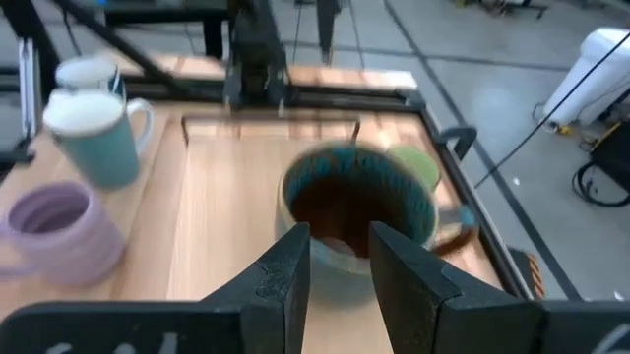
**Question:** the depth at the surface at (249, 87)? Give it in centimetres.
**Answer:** The surface at (249, 87) sits about 63.8 centimetres away.

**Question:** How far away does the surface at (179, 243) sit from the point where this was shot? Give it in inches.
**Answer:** Roughly 11.2 inches.

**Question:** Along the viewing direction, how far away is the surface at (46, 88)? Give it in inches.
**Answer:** It's 22.0 inches away.

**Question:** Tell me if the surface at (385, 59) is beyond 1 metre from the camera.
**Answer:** yep

